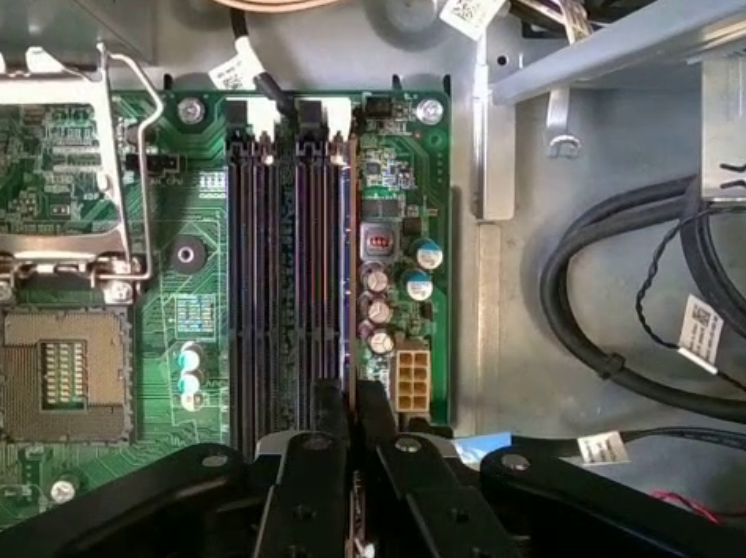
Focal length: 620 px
I'm about to grab the open processor socket. How wide is it? Roughly is fine. Say it as you would aloud.
thirty-eight millimetres
What is the direct line distance between the open processor socket at pixel column 62, row 373 and the ram at pixel column 348, row 271? Roughly is fine. Say it as you would aloud.
ninety-two millimetres
Camera distance of the open processor socket? Roughly is fine. Say it as you would aloud.
one hundred eighty-eight millimetres
Estimate the camera's range to the ram. Roughly is fine. Say it as you would aloud.
one hundred eighty-one millimetres
